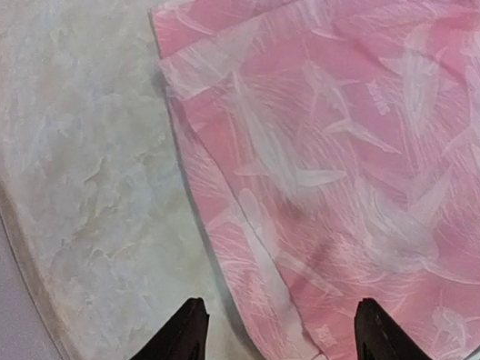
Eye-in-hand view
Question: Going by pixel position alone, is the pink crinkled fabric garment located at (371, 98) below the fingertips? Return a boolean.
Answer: false

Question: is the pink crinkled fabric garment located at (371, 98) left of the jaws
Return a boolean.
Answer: false

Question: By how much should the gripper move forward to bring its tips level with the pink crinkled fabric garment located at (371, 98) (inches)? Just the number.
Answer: 5.8

